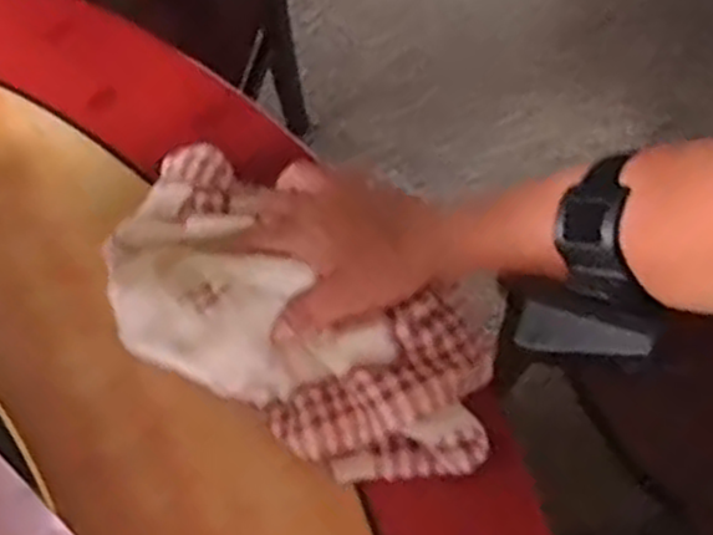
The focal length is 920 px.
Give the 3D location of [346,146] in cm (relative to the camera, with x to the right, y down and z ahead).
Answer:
(-1.8, -21.8, 164.9)

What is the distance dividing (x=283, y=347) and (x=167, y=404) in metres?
0.08

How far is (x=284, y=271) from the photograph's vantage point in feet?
1.70

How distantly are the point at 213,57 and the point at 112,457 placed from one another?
0.92 metres

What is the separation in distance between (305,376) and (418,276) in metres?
0.09

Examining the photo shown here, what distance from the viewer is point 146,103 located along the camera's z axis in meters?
0.61

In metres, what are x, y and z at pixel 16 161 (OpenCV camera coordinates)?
(-0.222, -0.070, 0.608)

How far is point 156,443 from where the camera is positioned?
528 millimetres

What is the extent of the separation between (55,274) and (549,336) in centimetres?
31.5

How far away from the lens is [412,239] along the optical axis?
1.639 feet

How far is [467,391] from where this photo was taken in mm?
513

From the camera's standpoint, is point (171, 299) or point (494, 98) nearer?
point (171, 299)

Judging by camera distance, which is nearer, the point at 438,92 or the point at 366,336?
the point at 366,336

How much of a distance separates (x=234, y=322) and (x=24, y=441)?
0.445 ft

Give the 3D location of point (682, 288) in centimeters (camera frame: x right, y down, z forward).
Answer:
(14.3, 0.9, 40.0)

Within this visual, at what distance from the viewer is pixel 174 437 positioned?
52.9cm

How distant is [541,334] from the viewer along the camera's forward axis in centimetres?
43.1

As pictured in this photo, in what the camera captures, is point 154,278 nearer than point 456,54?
Yes

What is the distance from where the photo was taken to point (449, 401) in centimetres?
50.3

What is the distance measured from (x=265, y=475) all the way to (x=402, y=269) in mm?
138

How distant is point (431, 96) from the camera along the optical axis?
1604 mm
